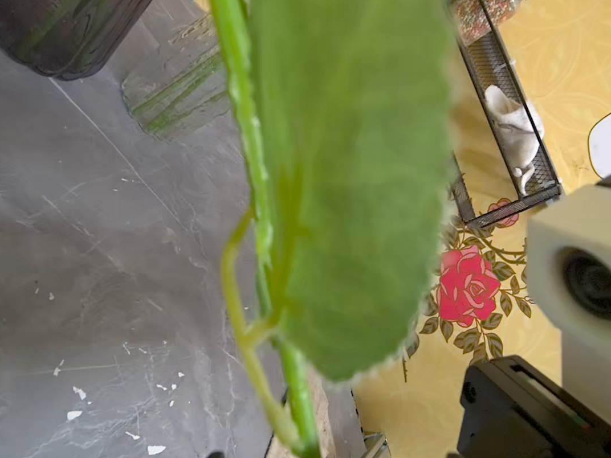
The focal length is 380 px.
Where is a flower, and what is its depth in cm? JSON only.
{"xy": [468, 281], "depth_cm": 66.2}
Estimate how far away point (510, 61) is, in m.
0.611
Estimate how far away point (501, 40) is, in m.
0.608
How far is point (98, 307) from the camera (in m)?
0.299
